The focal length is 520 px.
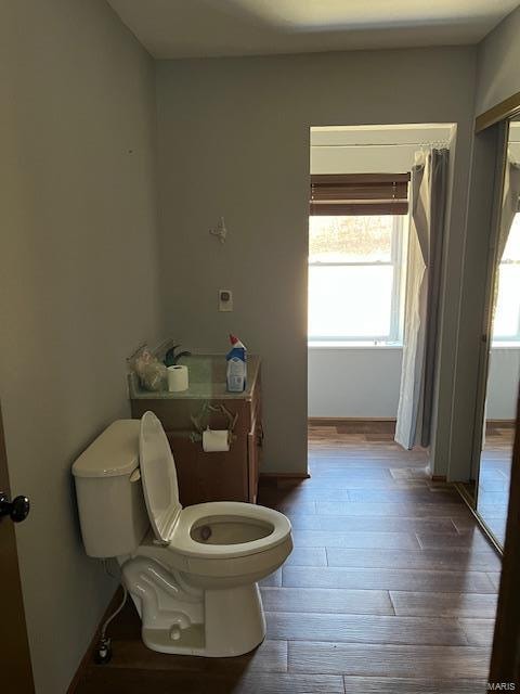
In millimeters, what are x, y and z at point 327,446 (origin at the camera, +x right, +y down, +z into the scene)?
(498, 729, 3807)

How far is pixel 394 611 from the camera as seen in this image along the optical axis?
214 centimetres

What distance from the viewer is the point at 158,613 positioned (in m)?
2.02

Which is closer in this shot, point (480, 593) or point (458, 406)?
point (480, 593)

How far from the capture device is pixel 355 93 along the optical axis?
2.84m

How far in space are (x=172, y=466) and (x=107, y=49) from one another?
175cm

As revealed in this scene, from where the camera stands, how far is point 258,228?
3018 millimetres

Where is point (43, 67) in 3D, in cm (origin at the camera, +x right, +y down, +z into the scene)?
(-66, -85, 157)

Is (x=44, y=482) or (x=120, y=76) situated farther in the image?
(x=120, y=76)

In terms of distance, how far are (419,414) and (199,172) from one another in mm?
2004

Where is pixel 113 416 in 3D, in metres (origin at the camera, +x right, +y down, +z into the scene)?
(-0.62, 0.30, 2.20)

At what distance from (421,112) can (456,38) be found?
366 millimetres

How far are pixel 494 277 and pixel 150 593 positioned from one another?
2230 mm

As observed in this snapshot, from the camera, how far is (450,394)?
311 centimetres

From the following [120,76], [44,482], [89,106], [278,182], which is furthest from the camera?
[278,182]

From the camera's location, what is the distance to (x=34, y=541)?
5.01 ft

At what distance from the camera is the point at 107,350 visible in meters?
2.11

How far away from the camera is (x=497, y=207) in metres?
2.71

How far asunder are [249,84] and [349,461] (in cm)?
243

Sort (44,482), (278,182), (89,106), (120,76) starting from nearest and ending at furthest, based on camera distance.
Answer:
(44,482) < (89,106) < (120,76) < (278,182)

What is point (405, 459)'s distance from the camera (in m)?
3.56

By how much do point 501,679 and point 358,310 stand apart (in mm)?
3585

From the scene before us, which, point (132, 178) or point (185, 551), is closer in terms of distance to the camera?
point (185, 551)
